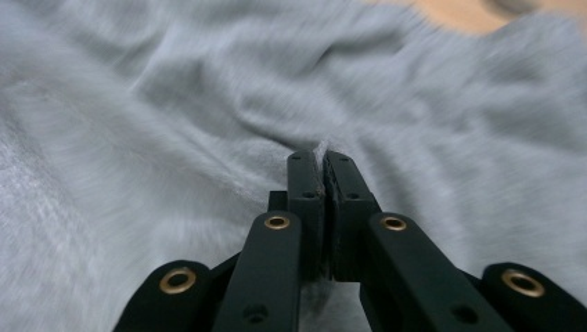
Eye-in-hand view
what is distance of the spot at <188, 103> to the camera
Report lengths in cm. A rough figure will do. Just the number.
15
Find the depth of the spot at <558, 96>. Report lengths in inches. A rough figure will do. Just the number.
6
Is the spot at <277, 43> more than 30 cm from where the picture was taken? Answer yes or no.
No
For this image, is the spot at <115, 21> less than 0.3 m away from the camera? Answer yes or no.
Yes
